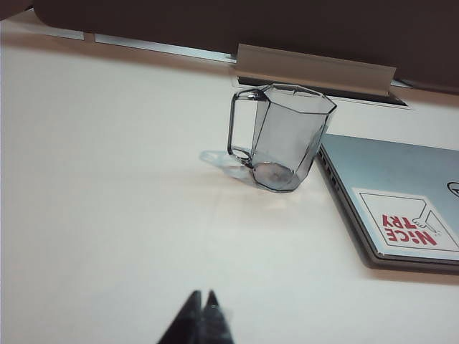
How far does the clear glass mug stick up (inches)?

4.1 in

